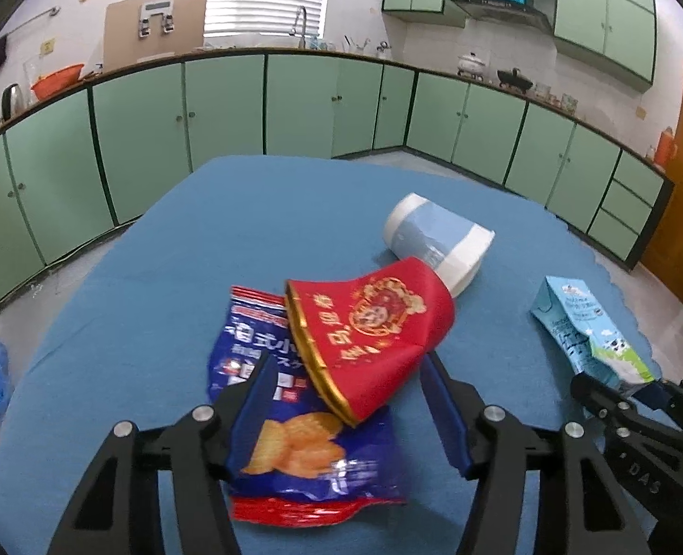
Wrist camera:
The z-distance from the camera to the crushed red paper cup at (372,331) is 0.15 m.
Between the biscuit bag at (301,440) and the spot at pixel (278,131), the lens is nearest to the biscuit bag at (301,440).
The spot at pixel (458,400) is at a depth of 0.08 m.
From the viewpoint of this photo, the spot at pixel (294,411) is 0.13 m away.
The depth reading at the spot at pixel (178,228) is 0.26 m.
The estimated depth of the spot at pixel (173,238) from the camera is 0.24 m.
